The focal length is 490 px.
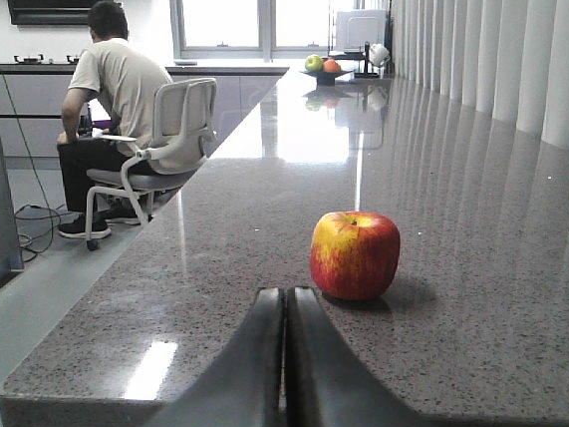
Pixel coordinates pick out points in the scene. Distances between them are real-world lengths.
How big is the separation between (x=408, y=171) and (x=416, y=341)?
1.599ft

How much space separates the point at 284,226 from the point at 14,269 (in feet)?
7.367

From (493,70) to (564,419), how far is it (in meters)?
1.195

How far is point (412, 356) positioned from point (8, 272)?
2.440 m

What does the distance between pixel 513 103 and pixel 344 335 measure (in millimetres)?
1076

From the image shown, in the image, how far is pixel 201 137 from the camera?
245.0 cm

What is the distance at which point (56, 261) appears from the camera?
8.203 feet

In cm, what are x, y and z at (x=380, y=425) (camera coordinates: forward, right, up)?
(6.9, 1.3, -2.9)

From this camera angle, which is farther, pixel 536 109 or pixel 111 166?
pixel 111 166

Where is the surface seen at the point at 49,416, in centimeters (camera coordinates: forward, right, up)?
(29.6, -13.8, -11.9)

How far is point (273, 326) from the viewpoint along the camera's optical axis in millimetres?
102

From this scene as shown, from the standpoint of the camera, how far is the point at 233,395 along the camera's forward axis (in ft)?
0.245

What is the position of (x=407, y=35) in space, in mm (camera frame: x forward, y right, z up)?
(2322, 581, 846)

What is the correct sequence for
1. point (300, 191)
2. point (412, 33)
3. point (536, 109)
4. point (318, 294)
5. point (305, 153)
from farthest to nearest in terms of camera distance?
1. point (412, 33)
2. point (536, 109)
3. point (305, 153)
4. point (300, 191)
5. point (318, 294)

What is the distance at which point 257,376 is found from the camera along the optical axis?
8.1 centimetres

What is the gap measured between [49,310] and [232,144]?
4.834ft

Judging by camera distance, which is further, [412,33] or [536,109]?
[412,33]

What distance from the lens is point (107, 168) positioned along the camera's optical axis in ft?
7.851

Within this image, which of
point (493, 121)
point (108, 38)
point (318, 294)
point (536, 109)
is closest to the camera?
point (318, 294)

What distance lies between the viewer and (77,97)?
2232 millimetres

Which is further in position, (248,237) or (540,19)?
(540,19)

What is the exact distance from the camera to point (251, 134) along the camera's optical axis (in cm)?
112.7

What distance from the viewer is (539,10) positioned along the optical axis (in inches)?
39.08
